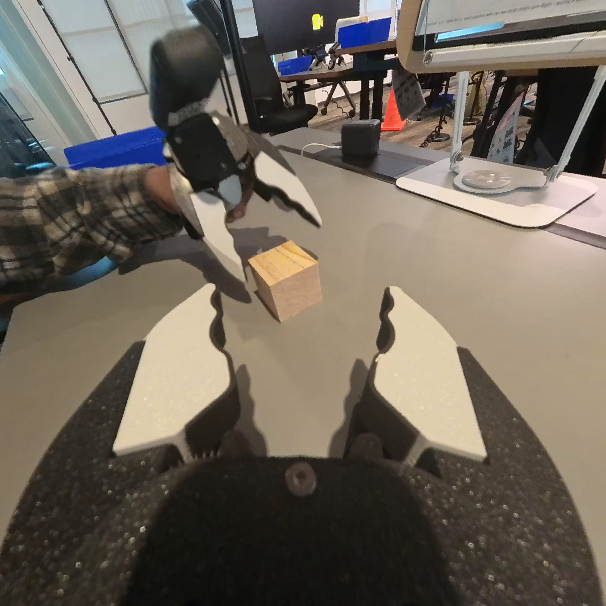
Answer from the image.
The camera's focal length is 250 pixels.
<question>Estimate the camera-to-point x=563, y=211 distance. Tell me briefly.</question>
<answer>Roughly 31.2cm.</answer>
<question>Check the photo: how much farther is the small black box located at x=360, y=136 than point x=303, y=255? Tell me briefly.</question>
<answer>It's 28.6cm deeper.</answer>
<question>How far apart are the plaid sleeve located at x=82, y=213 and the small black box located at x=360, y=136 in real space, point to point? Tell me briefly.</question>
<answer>About 50.7cm, straight-line.</answer>
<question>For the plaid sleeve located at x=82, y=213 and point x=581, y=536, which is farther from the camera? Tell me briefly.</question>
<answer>The plaid sleeve located at x=82, y=213 is more distant.</answer>
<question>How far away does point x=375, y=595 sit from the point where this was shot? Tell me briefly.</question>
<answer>That's 3.7cm.</answer>
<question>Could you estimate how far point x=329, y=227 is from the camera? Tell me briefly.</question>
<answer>About 37.0cm from the camera.</answer>
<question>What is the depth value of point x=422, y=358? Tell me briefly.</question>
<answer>8.2cm.</answer>
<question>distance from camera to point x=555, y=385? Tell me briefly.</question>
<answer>I'd say 17.8cm.</answer>
